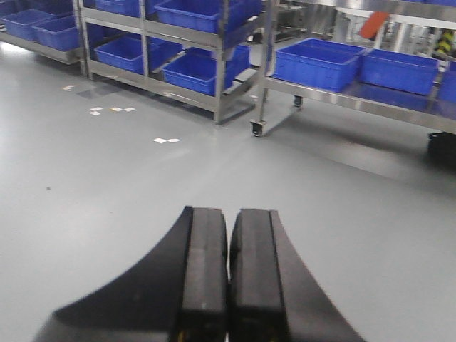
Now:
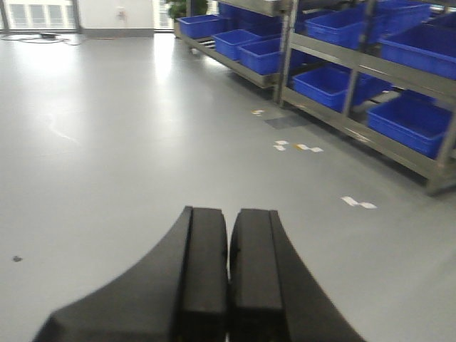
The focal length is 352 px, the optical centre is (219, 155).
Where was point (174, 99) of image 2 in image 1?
hidden
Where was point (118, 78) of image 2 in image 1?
hidden
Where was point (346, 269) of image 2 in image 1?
[344, 268]
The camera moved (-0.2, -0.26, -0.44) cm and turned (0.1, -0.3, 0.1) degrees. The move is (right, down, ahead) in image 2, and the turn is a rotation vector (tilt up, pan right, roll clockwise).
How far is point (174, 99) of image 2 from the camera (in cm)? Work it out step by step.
Match in image 1: hidden, so can't triangulate
Depth by eye ≈ 311.6 cm
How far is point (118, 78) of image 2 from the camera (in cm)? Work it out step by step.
Match in image 1: hidden, so can't triangulate
Depth by eye ≈ 352.2 cm
